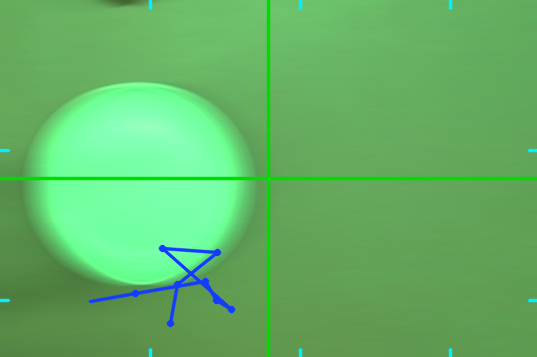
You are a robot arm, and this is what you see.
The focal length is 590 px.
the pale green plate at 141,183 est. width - 198 millimeters
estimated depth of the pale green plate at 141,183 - 583 millimeters
